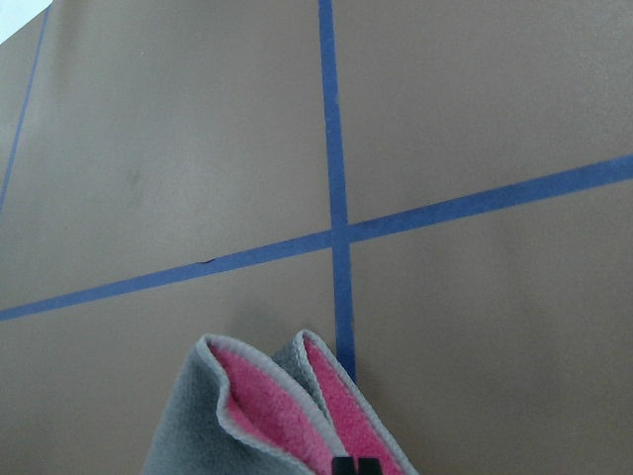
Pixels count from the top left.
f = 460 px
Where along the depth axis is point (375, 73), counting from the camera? About 26.1 cm.
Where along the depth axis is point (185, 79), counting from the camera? About 36.1 cm.
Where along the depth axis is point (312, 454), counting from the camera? About 16.7 cm.
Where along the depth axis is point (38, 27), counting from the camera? About 56.9 cm.
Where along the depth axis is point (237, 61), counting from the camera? About 33.2 cm.
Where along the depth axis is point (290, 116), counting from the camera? About 28.8 cm.
